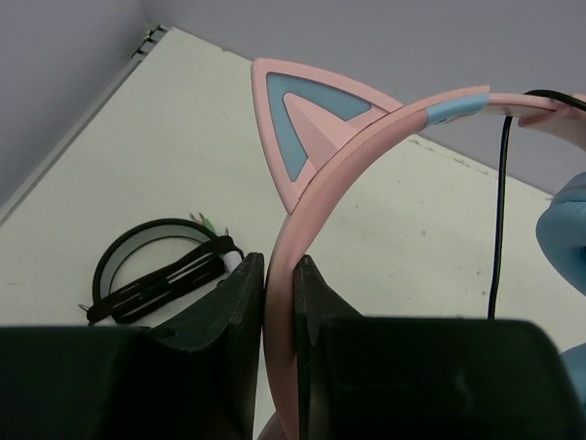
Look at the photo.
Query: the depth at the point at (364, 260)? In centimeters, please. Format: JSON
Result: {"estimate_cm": 48.6}
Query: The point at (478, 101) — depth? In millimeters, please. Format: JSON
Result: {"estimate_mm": 139}
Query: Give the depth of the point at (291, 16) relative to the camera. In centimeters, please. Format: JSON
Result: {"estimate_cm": 50.6}
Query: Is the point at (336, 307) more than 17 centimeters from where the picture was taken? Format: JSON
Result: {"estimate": false}
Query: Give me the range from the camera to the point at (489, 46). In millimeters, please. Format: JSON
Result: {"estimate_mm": 444}
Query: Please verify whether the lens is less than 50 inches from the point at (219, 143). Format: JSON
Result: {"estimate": true}
